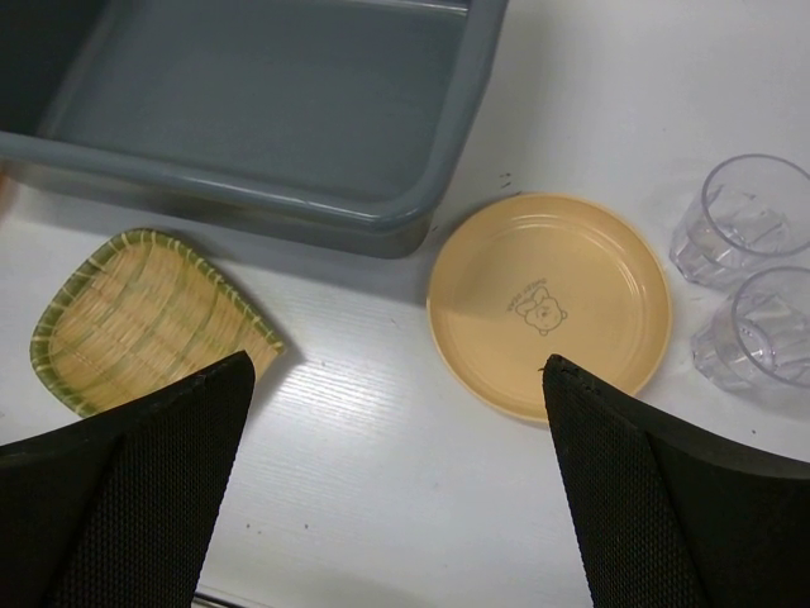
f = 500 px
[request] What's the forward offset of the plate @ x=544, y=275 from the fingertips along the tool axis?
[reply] Approx. 21.9 cm.
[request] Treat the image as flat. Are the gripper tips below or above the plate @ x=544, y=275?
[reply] Below.
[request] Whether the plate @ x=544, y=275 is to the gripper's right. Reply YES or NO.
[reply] YES.
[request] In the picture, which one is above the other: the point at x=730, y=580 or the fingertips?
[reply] The fingertips.
